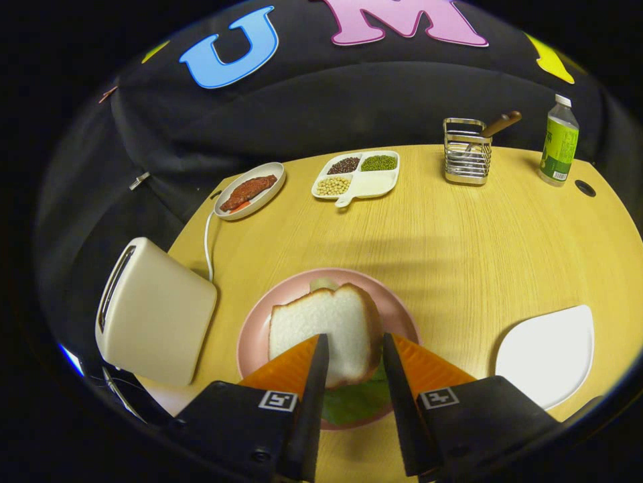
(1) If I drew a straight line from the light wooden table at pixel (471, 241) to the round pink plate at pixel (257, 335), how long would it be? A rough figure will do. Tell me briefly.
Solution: My estimate is 30 centimetres.
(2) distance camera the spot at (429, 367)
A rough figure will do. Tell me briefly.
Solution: The spot at (429, 367) sits about 8 centimetres away.
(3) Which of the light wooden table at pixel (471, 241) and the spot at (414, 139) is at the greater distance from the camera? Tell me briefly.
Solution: The more distant is the spot at (414, 139).
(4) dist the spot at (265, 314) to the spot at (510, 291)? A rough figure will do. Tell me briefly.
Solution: Around 29 centimetres, point to point.
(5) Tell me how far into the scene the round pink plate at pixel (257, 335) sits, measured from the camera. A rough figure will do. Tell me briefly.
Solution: Estimated at 23 centimetres.
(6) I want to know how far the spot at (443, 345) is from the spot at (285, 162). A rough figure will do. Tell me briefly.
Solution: Straight line: 65 centimetres.
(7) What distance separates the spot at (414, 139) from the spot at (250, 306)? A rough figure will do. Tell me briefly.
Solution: Roughly 55 centimetres in a straight line.
